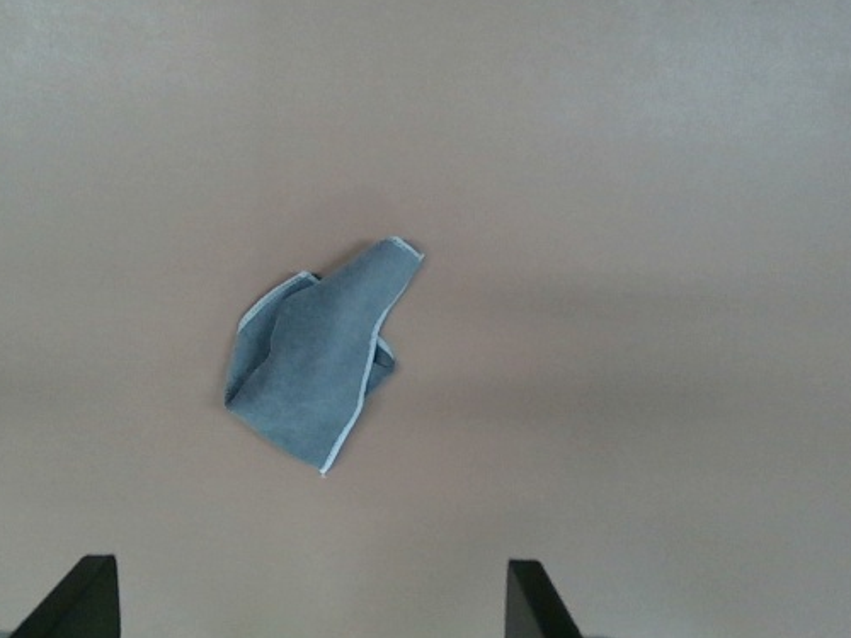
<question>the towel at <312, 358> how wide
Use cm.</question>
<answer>12.7 centimetres</answer>
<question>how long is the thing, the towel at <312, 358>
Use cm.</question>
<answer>20.4 centimetres</answer>
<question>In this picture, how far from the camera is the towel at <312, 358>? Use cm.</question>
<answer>55.2 centimetres</answer>
